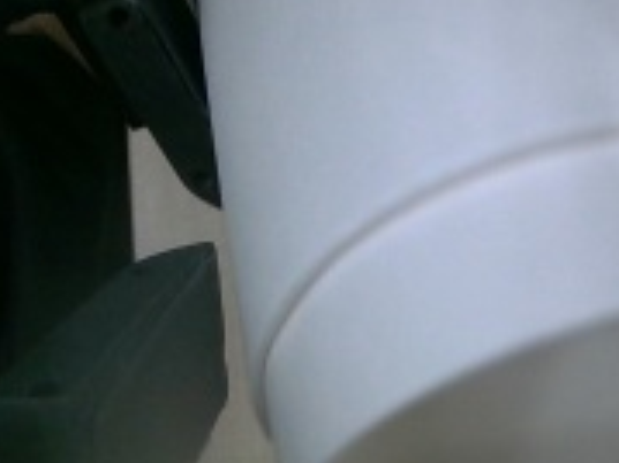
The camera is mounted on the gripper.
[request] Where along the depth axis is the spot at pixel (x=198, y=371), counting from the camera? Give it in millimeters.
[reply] 85 mm.
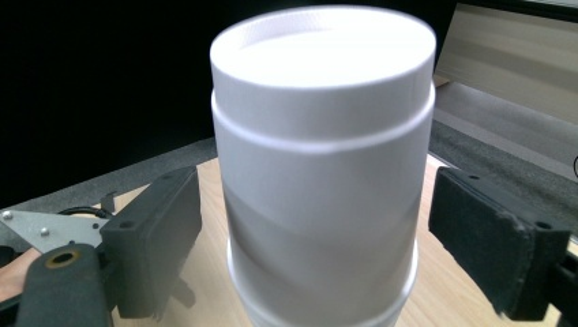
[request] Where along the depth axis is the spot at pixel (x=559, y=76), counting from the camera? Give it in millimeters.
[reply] 1260 mm.
